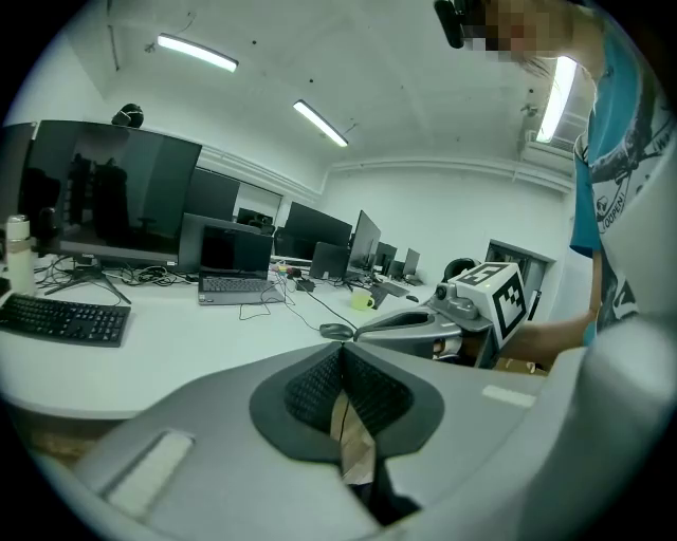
The mouse at [336, 330] sits 48 cm from the camera.
Looking through the camera, the spot at [208, 203] is about 62 cm away.
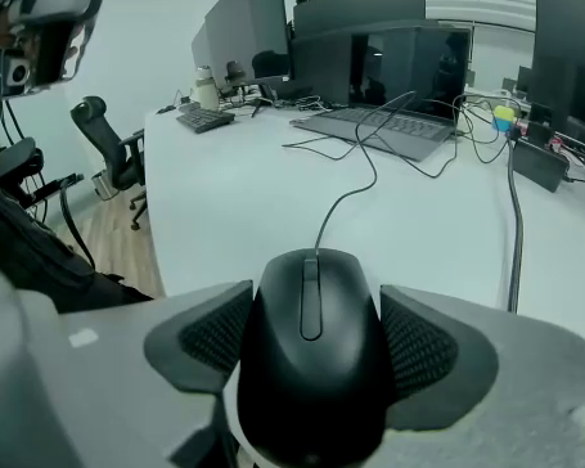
The spot at [136, 219] sits 164 cm from the camera.
Looking through the camera, the spot at [185, 189] is about 26 cm away.
